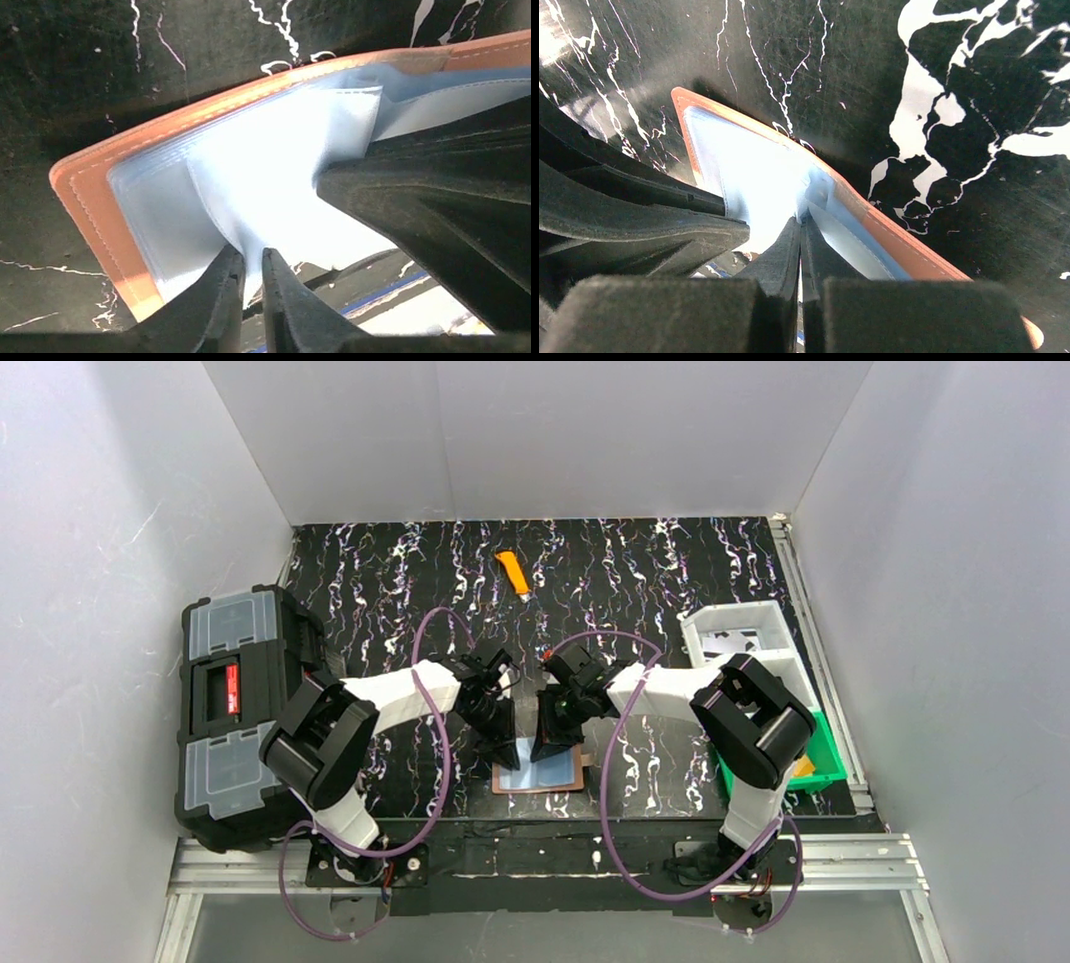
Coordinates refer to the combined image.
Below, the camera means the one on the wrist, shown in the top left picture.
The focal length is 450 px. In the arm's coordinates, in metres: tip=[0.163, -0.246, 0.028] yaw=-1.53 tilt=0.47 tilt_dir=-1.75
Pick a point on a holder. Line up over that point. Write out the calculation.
Holder: at (96, 179)
Spot straight below the gripper: (235, 225)
Error right in the image ≈ -0.034 m
Error up in the image ≈ 0.050 m
Image right, in the arm's axes = (cos(yaw), sin(yaw)) = (cos(-1.53), sin(-1.53)) = (0.041, -0.999)
Image up, in the arm's axes = (-sin(yaw), cos(yaw)) = (0.999, 0.041)
Move = error right × image right + error up × image up = -0.034 × (0.041, -0.999) + 0.050 × (0.999, 0.041) = (0.049, 0.036) m
New position = tip + move = (0.163, -0.246) + (0.049, 0.036) = (0.212, -0.210) m
Length of the move = √(0.049² + 0.036²) = 0.061 m
Lined up already (within 0.02 m)? 0.061 ≥ 0.02, so no
